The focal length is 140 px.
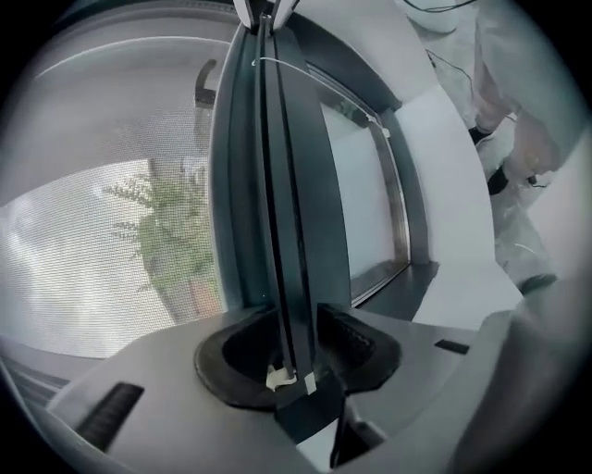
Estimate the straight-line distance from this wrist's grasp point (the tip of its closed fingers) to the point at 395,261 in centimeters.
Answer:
62.1

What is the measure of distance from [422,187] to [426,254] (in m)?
0.286

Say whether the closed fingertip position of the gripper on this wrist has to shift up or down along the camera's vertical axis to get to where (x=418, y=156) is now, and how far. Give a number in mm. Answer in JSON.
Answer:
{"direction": "up", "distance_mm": 410}

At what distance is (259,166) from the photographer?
0.096m

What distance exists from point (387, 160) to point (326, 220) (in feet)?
2.174

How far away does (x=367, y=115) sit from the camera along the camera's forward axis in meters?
0.494

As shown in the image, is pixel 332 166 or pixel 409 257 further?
pixel 409 257

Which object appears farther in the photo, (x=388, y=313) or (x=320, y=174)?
(x=388, y=313)

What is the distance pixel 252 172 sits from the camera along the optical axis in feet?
0.314

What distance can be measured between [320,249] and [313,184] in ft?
0.189

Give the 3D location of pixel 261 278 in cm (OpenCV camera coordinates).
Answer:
(-2.6, 2.9, 9.5)

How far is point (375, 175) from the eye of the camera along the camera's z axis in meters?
0.533

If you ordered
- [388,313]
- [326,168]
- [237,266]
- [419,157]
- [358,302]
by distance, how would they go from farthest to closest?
1. [419,157]
2. [358,302]
3. [388,313]
4. [326,168]
5. [237,266]

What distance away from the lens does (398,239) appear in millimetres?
549

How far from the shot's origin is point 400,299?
0.763 ft

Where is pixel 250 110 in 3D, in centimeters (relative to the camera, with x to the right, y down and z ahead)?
(-4.2, -11.2, 9.5)

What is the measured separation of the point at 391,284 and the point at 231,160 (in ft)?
1.514

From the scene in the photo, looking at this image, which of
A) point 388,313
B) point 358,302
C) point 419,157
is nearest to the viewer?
point 388,313

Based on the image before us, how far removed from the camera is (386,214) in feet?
1.820

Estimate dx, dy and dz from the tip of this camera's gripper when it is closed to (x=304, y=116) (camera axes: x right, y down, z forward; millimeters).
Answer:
(-1, -182, 11)

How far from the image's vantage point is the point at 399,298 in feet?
0.770

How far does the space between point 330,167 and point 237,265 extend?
0.125 metres

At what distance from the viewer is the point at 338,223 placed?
0.130 meters

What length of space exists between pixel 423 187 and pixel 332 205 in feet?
2.078

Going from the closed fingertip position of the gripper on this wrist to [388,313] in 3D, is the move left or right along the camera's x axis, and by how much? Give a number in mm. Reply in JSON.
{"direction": "right", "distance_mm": 141}

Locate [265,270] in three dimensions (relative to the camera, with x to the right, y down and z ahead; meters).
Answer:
(-0.023, 0.023, 0.095)

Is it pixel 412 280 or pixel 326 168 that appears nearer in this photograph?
pixel 326 168
